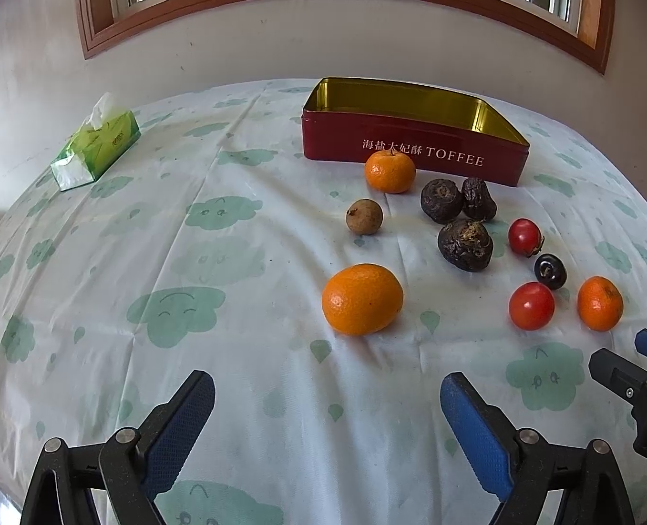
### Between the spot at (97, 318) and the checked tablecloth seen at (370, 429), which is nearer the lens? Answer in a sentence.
No checked tablecloth in view, so I can't say.

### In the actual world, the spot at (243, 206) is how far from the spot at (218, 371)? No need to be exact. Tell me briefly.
Best guess: 5 in.

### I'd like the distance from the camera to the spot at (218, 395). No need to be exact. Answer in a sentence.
The depth is 5 in.

